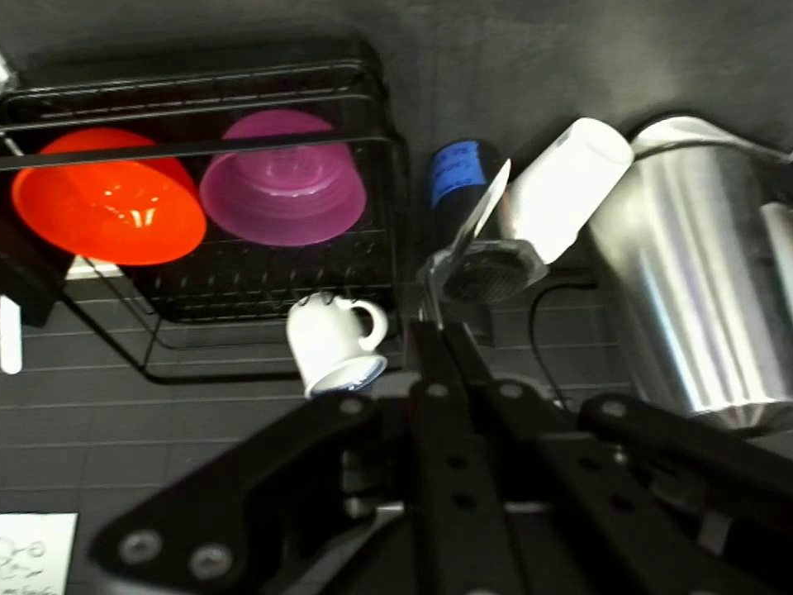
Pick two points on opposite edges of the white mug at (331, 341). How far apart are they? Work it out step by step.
Real size ≈ 10.1 cm
Endpoints: (291, 349), (386, 332)
Size in pixels = sqrt((386 - 291)^2 + (349 - 332)^2) = 97 px
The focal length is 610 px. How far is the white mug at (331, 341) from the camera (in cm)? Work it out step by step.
Depth = focal length * real size / size in pixels = 610 * 10.1 / 97 = 63.5 cm
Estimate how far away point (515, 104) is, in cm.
49.1
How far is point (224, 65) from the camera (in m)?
0.42
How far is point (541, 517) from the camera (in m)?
0.09
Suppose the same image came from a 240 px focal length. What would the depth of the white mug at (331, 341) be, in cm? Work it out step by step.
Depth = focal length * real size / size in pixels = 240 * 10.1 / 97 = 25.0 cm
